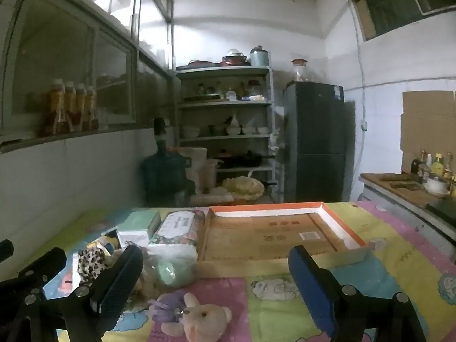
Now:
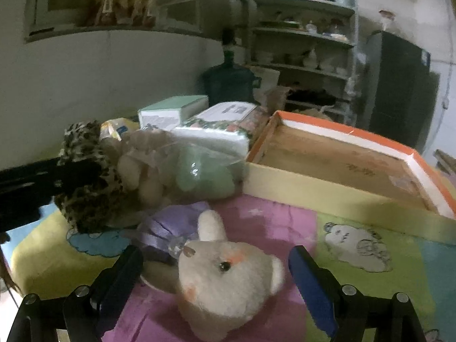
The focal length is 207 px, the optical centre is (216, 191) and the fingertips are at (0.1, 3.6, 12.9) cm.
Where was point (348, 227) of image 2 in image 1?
[266, 280]
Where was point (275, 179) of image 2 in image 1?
[216, 266]
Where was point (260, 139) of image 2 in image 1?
[202, 239]
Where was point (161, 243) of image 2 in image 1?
[168, 313]
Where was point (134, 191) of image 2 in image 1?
[139, 290]
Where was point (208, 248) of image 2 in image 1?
[193, 309]
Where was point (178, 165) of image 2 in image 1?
[159, 271]
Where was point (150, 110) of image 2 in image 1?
[124, 230]
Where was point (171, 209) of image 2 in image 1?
[166, 296]
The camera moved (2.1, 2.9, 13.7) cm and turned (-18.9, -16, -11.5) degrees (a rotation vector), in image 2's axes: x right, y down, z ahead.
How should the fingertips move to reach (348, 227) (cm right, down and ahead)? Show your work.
Match in image 1: (266, 280)
Lens distortion: too large to triangulate
Estimated depth: about 15.6 cm
Right of the camera: about 11.8 cm
Down from the camera: about 3.3 cm
From the fingertips = (right, down, depth) - fingertips = (11.8, 3.3, 15.6) - (0.1, 3.6, 12.9) = (11.7, -0.3, 2.7) cm
If I closed now, would that point be between the fingertips? no
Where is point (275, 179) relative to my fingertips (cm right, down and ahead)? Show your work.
Match in image 1: (216, 266)
Lens distortion: too large to triangulate
Estimated depth: about 17.1 cm
Right of the camera: about 5.1 cm
Down from the camera: about -1.0 cm
From the fingertips = (right, down, depth) - fingertips = (5.1, -1.0, 17.1) - (0.1, 3.6, 12.9) = (5.0, -4.6, 4.2) cm
If I closed now, would that point be between the fingertips? no
